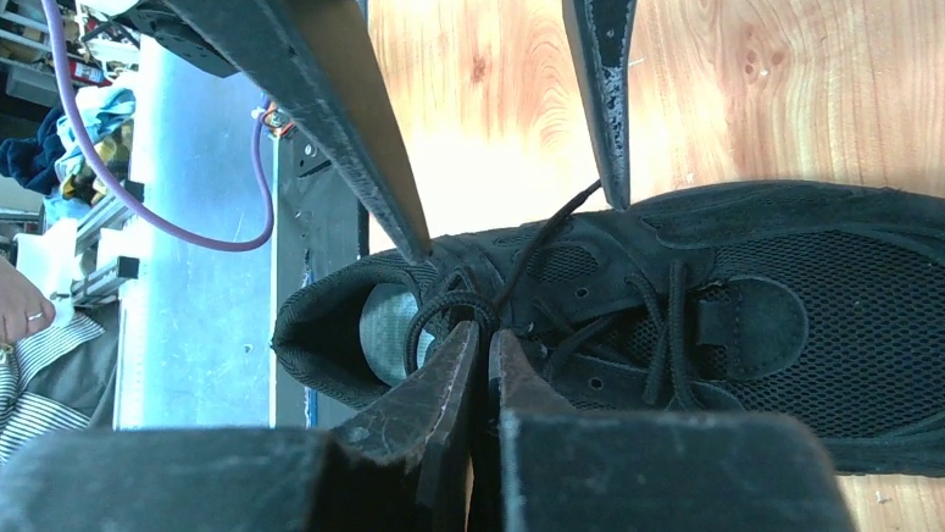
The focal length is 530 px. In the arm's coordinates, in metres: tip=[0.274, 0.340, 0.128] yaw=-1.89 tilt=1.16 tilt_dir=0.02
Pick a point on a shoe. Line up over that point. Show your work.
Shoe: pixel (811, 300)
Spot straight below the gripper: (532, 338)
Error right in the picture ≈ 0.077 m
Error up in the picture ≈ 0.009 m
Picture right, in the arm's axes = (cos(yaw), sin(yaw)) = (cos(-1.89), sin(-1.89)) = (-0.314, -0.949)
Picture up, in the arm's axes = (-sin(yaw), cos(yaw)) = (0.949, -0.314)
Move = error right · picture right + error up · picture up = 0.077 · (-0.314, -0.949) + 0.009 · (0.949, -0.314) = (-0.016, -0.076) m
Target = tip + move = (0.274, 0.340) + (-0.016, -0.076) = (0.258, 0.264) m
Distance to move = √((-0.016)² + (-0.076)²) = 0.078 m
Lined up before the move (within 0.02 m)? 0.078 ≥ 0.02, so no
